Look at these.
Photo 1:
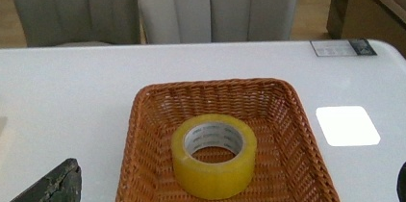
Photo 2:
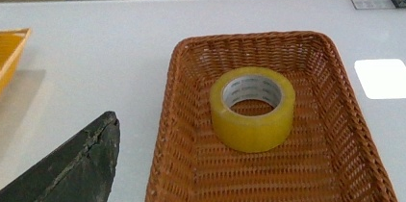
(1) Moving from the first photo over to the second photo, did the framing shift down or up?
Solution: down
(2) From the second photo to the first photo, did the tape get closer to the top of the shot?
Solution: no
